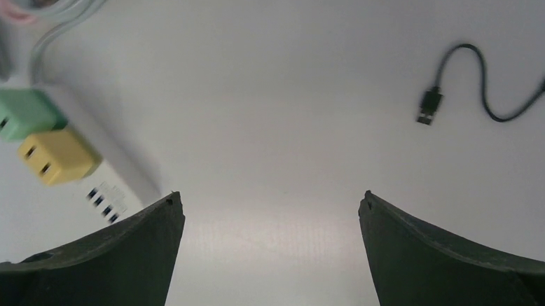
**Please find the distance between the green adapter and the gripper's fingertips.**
That's about 22.9 cm.

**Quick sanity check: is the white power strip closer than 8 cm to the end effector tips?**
no

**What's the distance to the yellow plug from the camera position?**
Depth: 23.9 cm.

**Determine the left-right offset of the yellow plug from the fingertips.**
That's 17.2 cm left.

